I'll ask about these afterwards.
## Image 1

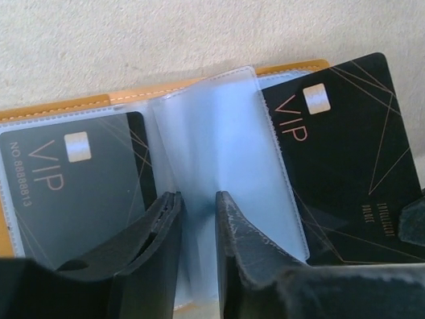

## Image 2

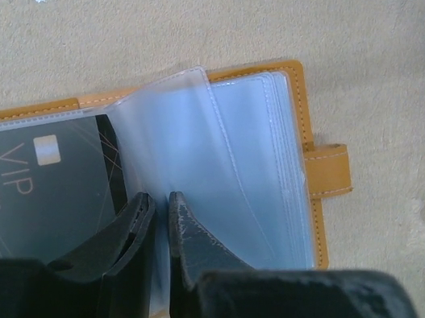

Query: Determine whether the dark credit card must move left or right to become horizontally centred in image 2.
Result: right
